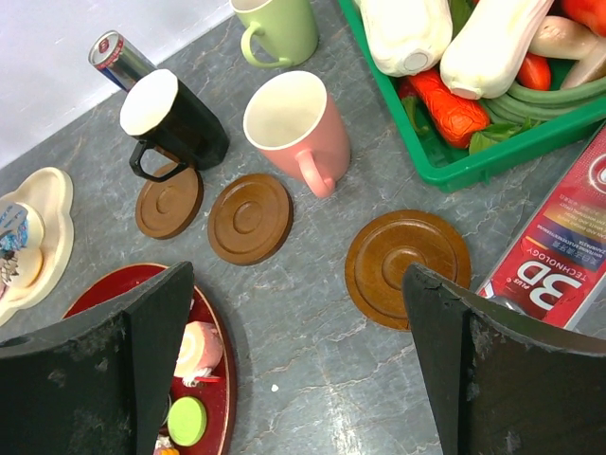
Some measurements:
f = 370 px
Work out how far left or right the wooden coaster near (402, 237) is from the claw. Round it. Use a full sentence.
Measured sideways from the fingers, the position of the wooden coaster near (402, 237) is 10 cm to the right.
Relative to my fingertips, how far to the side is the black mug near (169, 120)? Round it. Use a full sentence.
Compared with the fingertips, the black mug near (169, 120) sits off to the side by 13 cm to the left.
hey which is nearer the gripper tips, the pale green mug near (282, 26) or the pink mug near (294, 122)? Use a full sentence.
Measured against the pale green mug near (282, 26) and the pink mug near (294, 122), the gripper tips sit closer to the pink mug.
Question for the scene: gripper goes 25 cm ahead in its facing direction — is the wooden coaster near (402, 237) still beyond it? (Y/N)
N
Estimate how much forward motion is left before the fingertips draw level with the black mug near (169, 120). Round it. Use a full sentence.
In the gripper's forward direction, the gap from the tips to the black mug near (169, 120) measures 26 cm.
